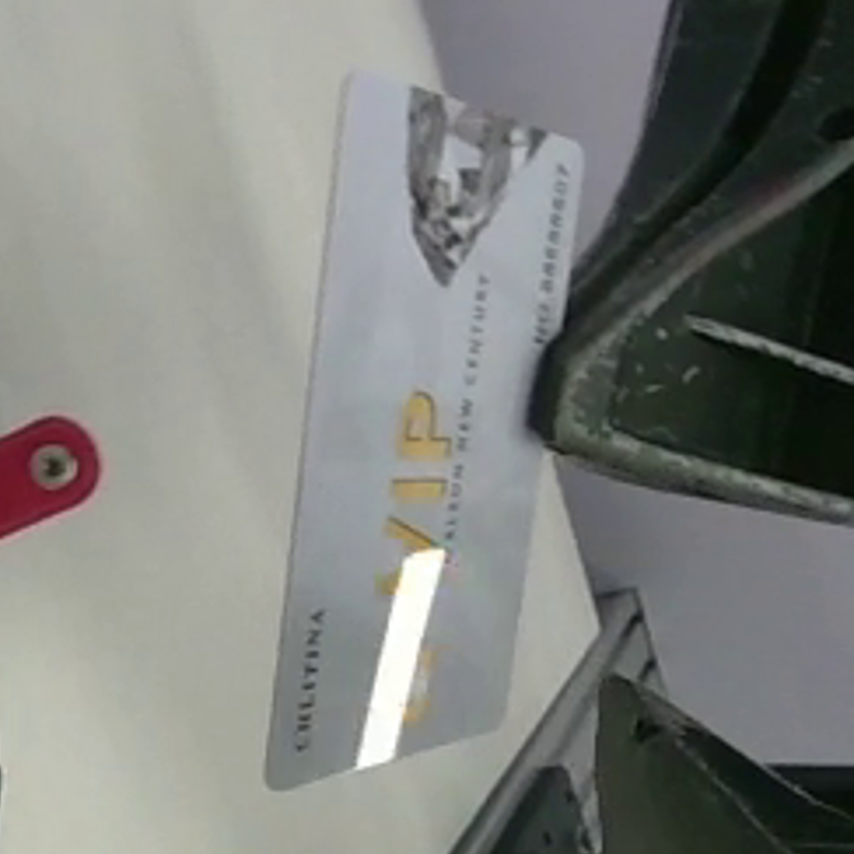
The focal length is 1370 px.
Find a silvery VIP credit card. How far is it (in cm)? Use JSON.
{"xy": [453, 197], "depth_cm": 17.4}
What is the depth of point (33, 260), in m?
0.371
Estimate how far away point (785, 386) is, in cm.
23.6
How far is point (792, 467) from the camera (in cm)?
23.8
